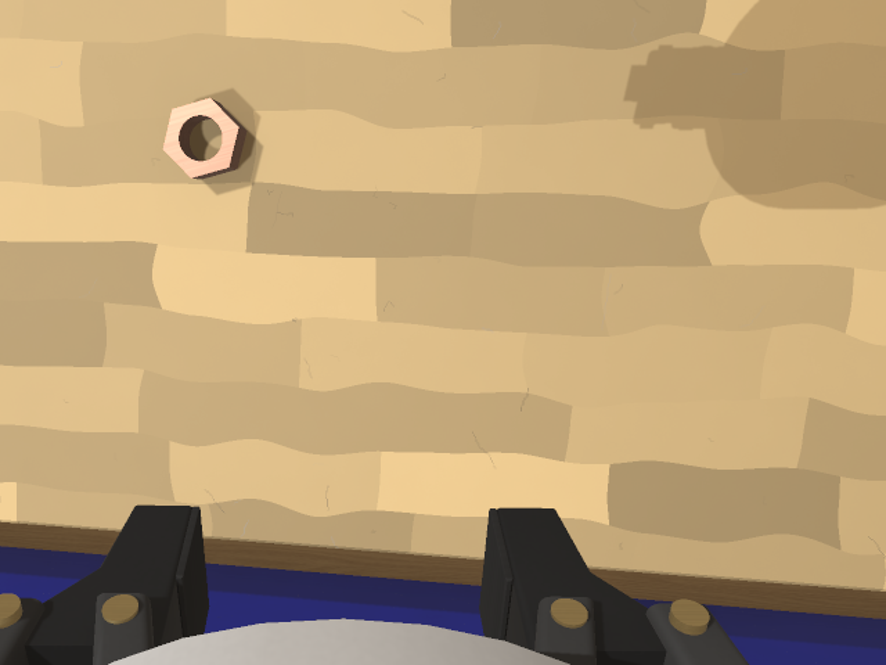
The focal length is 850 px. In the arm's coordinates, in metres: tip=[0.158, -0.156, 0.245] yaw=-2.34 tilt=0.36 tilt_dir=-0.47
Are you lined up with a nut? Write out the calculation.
Nut: pixel (184, 128)
Spot straight below the gripper: (409, 330)
Error right in the picture ≈ -0.105 m
Error up in the picture ≈ 0.094 m
Picture right, in the arm's axes = (cos(yaw), sin(yaw)) = (cos(-2.34), sin(-2.34)) = (-0.696, -0.718)
Picture up, in the arm's axes = (-sin(yaw), cos(yaw)) = (0.718, -0.696)
Move = error right * picture right + error up * picture up = -0.105 * (-0.696, -0.718) + 0.094 * (0.718, -0.696) = (0.141, 0.010) m
Target = tip + move = (0.158, -0.156) + (0.141, 0.010) = (0.299, -0.146) m
Length of the move = sqrt(0.141^2 + 0.010^2) = 0.141 m
Lined up (within 0.02 m)? 0.141 >= 0.02, so no
